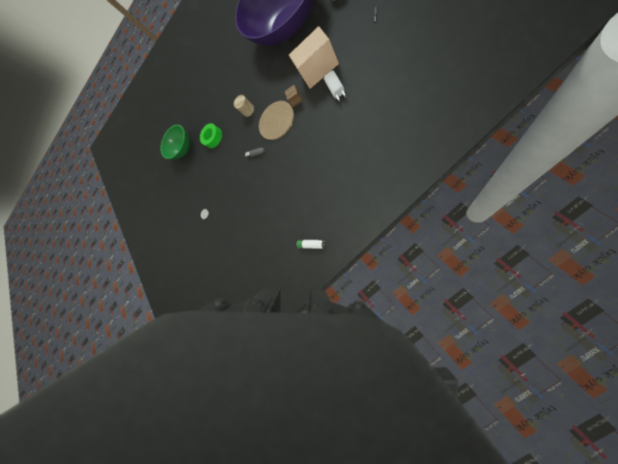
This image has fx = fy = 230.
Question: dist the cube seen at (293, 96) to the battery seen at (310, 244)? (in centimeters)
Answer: Roughly 30.7 centimeters.

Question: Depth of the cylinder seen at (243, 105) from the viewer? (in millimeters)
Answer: Somewhere near 527 millimeters.

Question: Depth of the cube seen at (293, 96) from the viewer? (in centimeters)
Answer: The camera is 47.6 centimeters from the cube seen at (293, 96).

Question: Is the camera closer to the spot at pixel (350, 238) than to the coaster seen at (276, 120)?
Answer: Yes

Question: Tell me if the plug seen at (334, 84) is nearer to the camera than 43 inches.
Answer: Yes

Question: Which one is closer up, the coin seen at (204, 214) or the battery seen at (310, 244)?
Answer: The closer one is the battery.

